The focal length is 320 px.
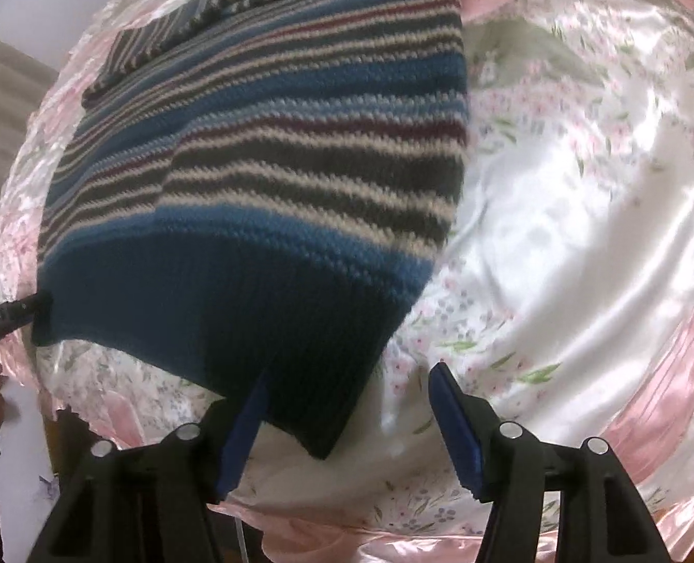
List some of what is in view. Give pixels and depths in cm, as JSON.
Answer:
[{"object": "sweater", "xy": [271, 141], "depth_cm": 16.0}]

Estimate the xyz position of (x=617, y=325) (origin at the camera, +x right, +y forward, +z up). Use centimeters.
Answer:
(11.3, 9.7, -1.8)

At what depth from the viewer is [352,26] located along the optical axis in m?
0.163

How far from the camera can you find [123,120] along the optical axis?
0.800 feet

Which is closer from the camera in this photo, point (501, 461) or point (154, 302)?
point (501, 461)

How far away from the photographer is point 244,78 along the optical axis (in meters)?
0.185

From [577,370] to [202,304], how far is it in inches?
7.34

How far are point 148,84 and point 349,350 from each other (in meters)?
0.356

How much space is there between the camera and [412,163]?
0.133 meters

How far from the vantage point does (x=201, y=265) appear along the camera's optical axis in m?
0.166

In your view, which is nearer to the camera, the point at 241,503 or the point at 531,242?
the point at 531,242

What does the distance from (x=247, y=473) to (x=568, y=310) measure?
0.184 m

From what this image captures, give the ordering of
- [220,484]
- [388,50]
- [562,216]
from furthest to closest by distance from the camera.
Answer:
[388,50]
[562,216]
[220,484]

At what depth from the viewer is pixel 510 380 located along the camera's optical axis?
114 millimetres

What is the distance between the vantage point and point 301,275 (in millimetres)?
145

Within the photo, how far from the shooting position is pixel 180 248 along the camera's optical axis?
0.174 metres

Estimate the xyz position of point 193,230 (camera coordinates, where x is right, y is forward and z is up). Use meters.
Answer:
(-0.090, 0.170, 0.030)

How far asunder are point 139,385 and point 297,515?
141mm
